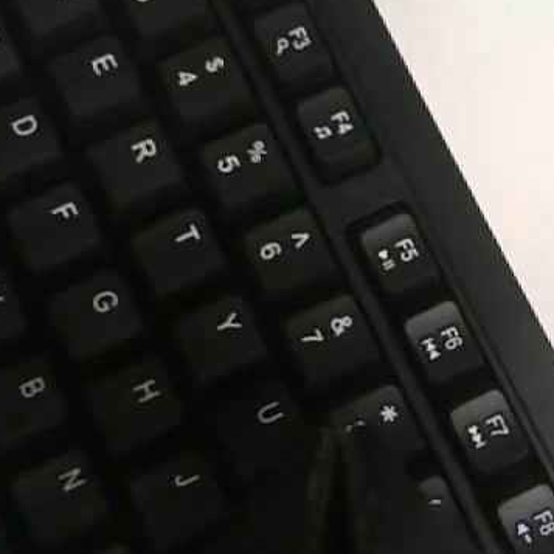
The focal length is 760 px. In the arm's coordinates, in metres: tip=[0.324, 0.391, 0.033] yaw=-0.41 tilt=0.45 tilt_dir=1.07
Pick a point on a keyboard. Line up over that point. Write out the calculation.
Keyboard: at (151, 236)
Spot straight below the gripper: (328, 500)
Offset right in the image ≈ -0.034 m
Offset up in the image ≈ 0.048 m
Image right, in the arm's axes = (cos(yaw), sin(yaw)) = (cos(-0.41), sin(-0.41)) = (0.917, -0.399)
Image up, in the arm's axes = (-sin(yaw), cos(yaw)) = (0.399, 0.917)
Move = offset right · image right + offset up · image up = -0.034 · (0.917, -0.399) + 0.048 · (0.399, 0.917) = (-0.012, 0.058) m
New position = tip + move = (0.324, 0.391) + (-0.012, 0.058) = (0.312, 0.449) m
Distance to move = √((-0.012)² + 0.058²) = 0.059 m
Lined up before moving (within 0.02 m)? 0.059 ≥ 0.02, so no
